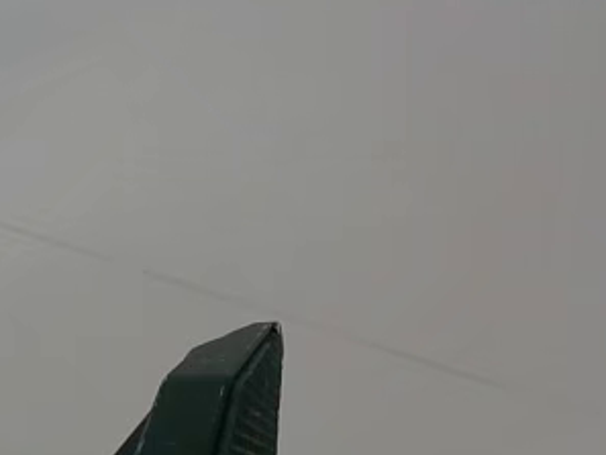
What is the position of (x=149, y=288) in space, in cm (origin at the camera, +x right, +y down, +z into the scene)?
(-4.9, 2.0, 26.2)

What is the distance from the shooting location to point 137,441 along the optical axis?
73 millimetres

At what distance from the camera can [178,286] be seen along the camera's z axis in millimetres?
263

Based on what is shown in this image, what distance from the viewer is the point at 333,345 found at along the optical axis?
0.240 metres

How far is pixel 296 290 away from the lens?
0.264 m

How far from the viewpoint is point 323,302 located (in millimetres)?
259

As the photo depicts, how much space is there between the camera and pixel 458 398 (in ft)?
0.694

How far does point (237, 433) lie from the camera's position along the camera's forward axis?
0.075 metres

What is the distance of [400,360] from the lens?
0.233m

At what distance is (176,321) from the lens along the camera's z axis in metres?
0.250
